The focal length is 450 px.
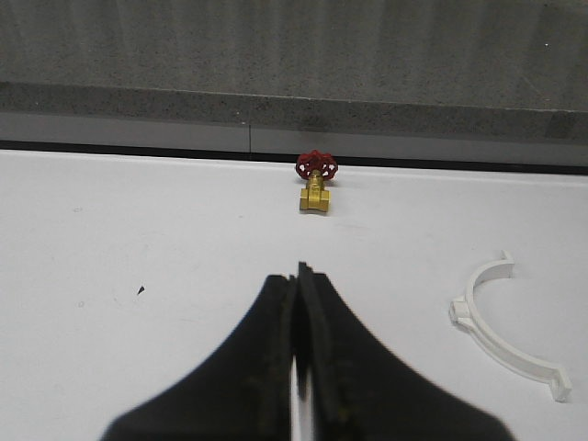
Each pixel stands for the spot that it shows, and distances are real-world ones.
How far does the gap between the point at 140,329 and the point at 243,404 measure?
14.28 inches

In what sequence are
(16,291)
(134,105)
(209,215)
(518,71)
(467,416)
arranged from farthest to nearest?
(518,71) → (134,105) → (209,215) → (16,291) → (467,416)

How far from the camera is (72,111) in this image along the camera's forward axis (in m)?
0.56

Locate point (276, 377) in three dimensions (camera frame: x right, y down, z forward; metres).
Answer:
(-0.003, 0.028, 0.072)

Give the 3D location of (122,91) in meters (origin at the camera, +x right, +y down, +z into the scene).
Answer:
(-0.207, -0.131, 0.545)

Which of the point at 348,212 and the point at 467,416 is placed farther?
the point at 348,212

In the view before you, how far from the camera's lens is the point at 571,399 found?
1.168ft

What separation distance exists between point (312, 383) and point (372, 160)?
0.55 meters

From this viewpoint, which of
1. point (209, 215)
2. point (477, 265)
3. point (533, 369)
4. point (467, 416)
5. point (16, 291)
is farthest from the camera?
point (209, 215)

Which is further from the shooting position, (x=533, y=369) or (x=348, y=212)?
(x=348, y=212)

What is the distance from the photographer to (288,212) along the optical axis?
52.6cm

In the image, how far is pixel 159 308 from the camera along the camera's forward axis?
41.1cm

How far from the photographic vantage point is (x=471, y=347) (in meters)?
0.39

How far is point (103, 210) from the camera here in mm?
516

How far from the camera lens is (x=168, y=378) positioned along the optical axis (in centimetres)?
35.8

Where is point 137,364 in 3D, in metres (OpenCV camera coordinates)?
(-0.127, 0.133, 0.367)

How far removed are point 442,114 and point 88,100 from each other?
1.416 feet

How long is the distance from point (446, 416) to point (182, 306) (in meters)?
0.38

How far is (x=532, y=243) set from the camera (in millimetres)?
498

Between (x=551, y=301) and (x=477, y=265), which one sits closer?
(x=551, y=301)

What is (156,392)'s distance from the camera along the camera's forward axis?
348mm

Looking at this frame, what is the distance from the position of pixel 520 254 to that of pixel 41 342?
1.536ft
